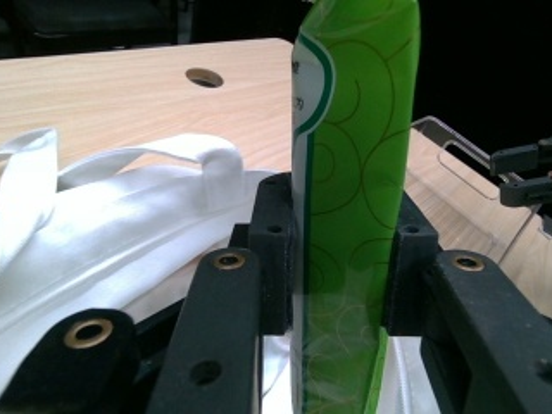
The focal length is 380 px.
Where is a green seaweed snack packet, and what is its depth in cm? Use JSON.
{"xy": [356, 45], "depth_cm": 6.7}
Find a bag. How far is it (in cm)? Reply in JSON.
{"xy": [80, 244], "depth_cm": 18.5}
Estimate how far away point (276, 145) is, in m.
0.435
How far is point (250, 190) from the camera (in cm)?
23.2
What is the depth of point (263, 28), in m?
1.385
